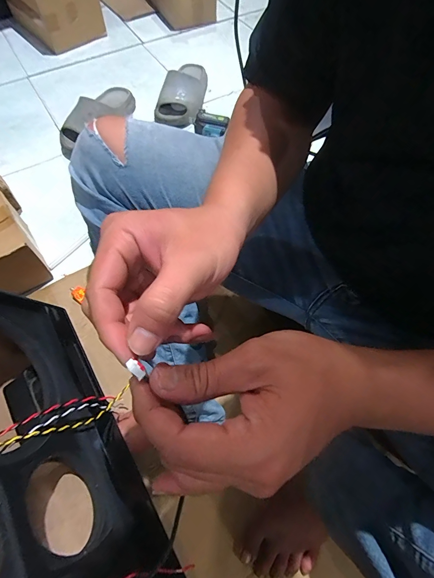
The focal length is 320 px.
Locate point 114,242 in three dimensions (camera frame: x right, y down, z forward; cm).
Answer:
(-6.0, -2.7, 18.9)

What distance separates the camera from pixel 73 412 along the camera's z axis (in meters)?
0.408

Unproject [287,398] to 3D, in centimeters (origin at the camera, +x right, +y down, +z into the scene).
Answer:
(3.5, 5.4, 15.7)

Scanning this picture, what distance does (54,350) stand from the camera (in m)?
0.475

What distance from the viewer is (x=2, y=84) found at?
1046 mm

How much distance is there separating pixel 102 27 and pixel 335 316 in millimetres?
1346

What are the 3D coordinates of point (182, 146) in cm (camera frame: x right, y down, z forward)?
(-5.0, -20.5, 46.3)

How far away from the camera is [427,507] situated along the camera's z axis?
312mm

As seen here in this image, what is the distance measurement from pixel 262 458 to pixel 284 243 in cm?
33.1

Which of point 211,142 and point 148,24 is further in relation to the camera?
point 148,24

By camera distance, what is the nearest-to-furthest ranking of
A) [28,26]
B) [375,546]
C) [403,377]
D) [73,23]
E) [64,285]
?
[403,377] → [375,546] → [64,285] → [73,23] → [28,26]

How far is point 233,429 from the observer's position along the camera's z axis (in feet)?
0.501

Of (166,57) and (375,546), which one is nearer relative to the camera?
(375,546)

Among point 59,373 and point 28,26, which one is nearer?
point 59,373

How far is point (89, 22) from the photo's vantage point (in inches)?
43.09

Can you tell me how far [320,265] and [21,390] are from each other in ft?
1.569

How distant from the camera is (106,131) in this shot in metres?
0.464

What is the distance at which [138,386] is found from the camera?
17.2 cm

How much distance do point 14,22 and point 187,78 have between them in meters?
0.793

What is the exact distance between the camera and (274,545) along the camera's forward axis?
46.6 centimetres

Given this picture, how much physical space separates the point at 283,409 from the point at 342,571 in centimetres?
49.3

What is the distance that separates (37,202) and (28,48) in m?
0.650

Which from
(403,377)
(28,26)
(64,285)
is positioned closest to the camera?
(403,377)
